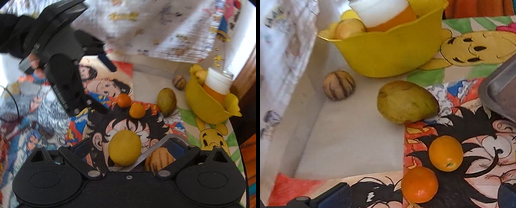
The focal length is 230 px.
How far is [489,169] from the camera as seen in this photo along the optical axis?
19.7cm

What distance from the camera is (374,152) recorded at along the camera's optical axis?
26.5cm

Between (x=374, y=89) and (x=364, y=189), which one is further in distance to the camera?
(x=374, y=89)

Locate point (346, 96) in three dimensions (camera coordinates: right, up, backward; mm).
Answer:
(-68, 13, -368)

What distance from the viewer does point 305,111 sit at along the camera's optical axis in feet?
1.088

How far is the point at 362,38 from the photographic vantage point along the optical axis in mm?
300

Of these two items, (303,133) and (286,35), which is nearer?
(286,35)

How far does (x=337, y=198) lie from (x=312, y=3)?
31.1 cm

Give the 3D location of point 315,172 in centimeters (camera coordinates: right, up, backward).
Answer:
(-9.2, -8.2, -26.4)

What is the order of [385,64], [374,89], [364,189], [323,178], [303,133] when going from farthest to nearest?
1. [374,89]
2. [385,64]
3. [303,133]
4. [323,178]
5. [364,189]

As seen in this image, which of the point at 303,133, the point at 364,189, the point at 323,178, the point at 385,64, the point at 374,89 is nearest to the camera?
the point at 364,189

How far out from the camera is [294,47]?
0.277m

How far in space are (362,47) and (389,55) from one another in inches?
1.61

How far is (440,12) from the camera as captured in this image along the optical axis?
11.88 inches

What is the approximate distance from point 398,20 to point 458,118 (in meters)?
0.172

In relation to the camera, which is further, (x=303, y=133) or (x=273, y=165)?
(x=303, y=133)

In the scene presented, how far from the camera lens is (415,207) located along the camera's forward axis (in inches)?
7.55

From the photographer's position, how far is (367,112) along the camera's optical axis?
0.328m

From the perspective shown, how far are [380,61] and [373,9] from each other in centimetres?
7.9

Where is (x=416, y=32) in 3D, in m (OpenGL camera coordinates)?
(0.037, 0.099, -0.301)

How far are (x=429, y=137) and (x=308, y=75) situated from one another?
21.7 cm

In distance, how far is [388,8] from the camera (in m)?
0.316

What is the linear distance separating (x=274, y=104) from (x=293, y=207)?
17.7 centimetres
